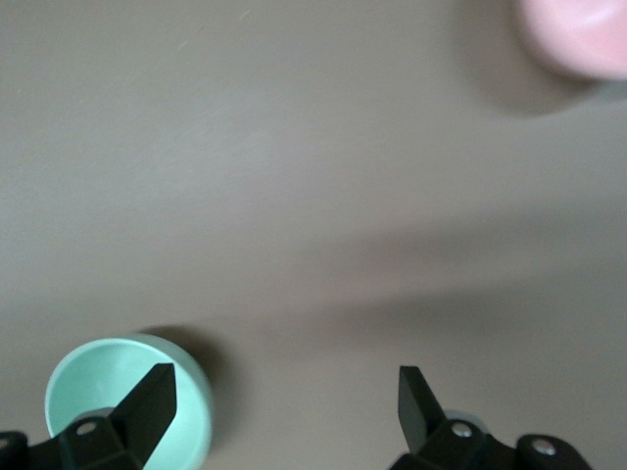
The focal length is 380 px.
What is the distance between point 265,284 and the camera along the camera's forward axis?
33.9 cm

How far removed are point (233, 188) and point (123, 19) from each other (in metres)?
0.169

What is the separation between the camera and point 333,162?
32.0 cm

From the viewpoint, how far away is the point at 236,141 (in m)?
0.323

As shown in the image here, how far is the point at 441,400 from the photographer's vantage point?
0.341 metres

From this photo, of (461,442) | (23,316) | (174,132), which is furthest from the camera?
(23,316)

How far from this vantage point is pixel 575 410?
33.2 cm

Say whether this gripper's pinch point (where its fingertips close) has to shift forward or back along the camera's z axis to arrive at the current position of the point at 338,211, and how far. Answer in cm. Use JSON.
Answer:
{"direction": "forward", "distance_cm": 16.1}

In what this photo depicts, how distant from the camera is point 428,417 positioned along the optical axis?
0.114 m

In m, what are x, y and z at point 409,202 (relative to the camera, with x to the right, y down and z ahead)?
(0.079, -0.029, 0.319)

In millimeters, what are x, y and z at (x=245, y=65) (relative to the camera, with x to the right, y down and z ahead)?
(-59, -143, 314)

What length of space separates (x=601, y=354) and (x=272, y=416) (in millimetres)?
296

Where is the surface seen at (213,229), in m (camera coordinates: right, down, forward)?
(-0.091, -0.006, 0.335)

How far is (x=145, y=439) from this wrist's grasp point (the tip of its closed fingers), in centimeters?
6.1

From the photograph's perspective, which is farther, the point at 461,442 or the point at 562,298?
the point at 562,298

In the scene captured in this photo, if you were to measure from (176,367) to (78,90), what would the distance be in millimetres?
253

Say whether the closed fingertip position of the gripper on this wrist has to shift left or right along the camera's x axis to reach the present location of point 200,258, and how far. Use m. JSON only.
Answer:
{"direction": "left", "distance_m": 0.093}

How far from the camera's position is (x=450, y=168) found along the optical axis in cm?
31.3

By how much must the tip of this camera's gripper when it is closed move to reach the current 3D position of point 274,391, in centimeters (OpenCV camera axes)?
(-2.8, 8.4, 18.8)

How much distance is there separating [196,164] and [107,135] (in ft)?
0.275

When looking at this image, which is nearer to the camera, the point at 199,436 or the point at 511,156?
the point at 511,156

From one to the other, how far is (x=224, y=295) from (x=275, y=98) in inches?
6.99

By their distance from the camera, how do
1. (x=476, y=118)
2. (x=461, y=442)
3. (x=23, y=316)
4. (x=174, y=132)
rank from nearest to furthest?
(x=461, y=442) → (x=476, y=118) → (x=174, y=132) → (x=23, y=316)

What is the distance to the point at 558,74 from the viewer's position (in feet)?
0.969

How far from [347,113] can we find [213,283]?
189 mm

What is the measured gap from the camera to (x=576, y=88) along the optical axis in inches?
11.65

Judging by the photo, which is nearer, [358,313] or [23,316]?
[358,313]
